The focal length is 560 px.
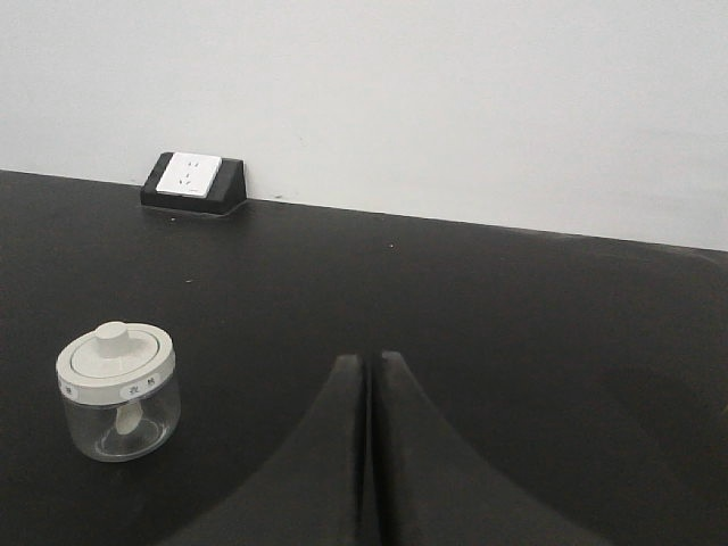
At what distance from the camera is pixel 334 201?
946 millimetres

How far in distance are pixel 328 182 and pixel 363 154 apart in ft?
0.262

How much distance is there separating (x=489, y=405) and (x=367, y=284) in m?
0.245

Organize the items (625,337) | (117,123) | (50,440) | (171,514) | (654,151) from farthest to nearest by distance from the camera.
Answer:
(117,123)
(654,151)
(625,337)
(50,440)
(171,514)

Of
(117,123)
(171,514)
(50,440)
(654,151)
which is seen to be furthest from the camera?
(117,123)

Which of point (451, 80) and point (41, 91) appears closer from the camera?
point (451, 80)

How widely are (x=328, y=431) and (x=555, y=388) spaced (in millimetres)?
494

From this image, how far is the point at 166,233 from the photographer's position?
0.822m

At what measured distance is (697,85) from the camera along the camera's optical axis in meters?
0.755

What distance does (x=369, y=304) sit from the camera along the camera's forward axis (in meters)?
0.659

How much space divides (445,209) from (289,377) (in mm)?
463

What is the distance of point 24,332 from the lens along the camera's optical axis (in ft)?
1.933

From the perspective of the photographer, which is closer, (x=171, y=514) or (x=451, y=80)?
(x=171, y=514)

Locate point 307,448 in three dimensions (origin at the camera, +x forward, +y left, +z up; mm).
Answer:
(82, 9, -29)

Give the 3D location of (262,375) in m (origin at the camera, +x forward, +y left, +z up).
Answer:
(0.535, 0.099, -0.116)

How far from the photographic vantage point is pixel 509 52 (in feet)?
2.572

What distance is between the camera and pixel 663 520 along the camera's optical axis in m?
0.404

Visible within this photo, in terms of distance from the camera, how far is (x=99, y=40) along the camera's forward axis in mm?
916

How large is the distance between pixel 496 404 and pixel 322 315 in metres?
0.220

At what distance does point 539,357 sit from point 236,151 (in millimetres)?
611

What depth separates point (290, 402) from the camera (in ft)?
1.646

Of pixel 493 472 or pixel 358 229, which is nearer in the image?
pixel 493 472

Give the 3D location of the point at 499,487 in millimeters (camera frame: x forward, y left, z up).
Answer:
(73, -17, -30)
